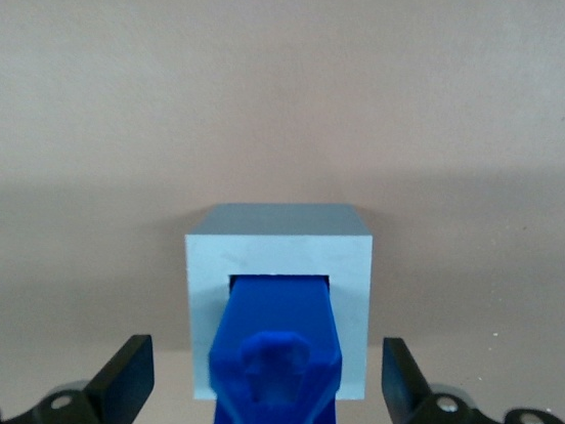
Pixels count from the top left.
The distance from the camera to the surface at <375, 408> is 30 centimetres.
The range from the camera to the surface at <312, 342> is 14 centimetres.
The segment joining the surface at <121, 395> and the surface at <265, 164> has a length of 17 centimetres.
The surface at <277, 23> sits 24 centimetres from the camera.
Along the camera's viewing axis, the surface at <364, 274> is 19 centimetres out.
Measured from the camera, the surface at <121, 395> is 12 centimetres away.
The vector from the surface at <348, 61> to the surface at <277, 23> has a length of 5 centimetres.
